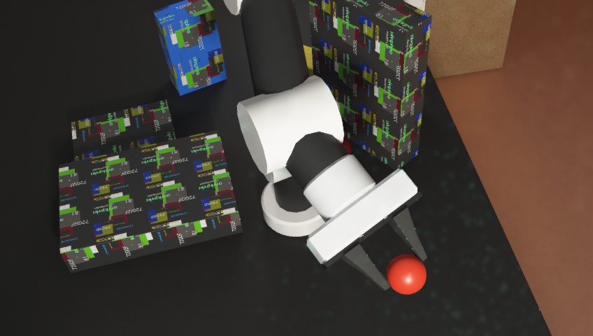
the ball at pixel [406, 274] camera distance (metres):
0.713
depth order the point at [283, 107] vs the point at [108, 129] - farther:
point at [108, 129]
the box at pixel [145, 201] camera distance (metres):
1.069
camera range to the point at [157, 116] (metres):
1.236
